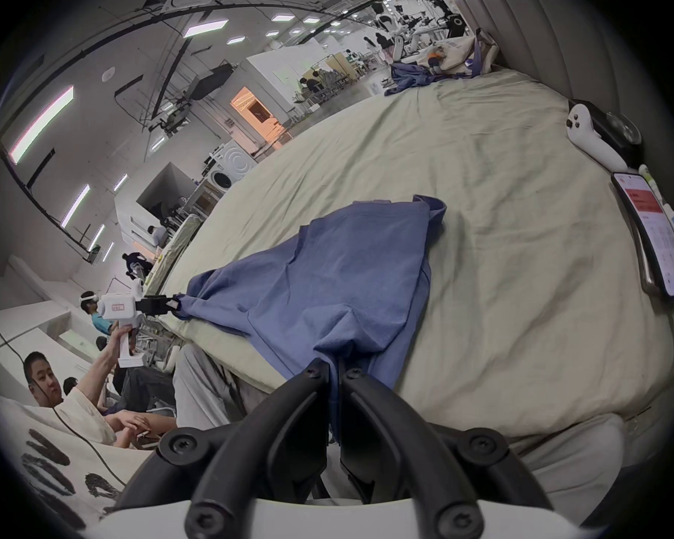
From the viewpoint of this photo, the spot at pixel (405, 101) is 0.494 metres away.
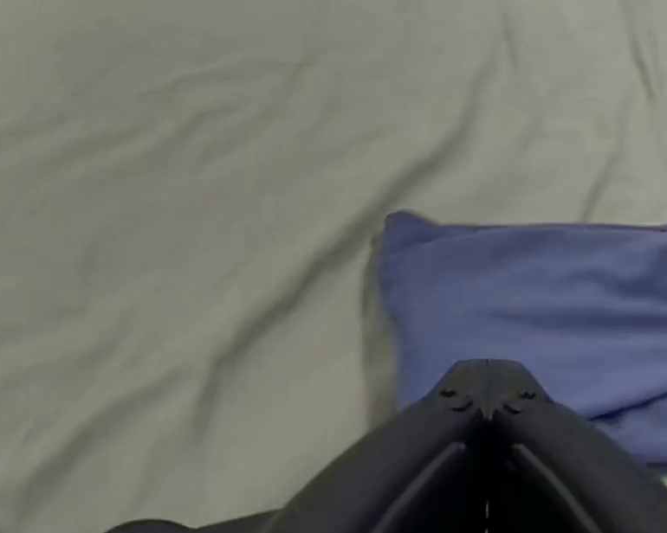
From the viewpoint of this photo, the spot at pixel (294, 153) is 0.334 metres away.
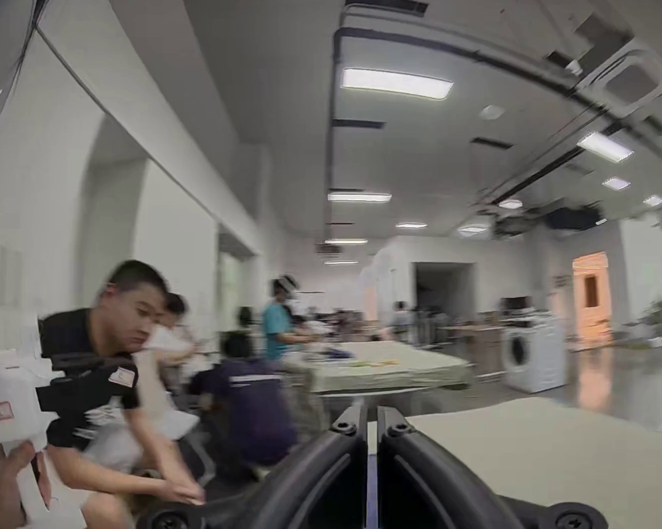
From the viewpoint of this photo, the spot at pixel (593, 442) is 0.546 metres away.
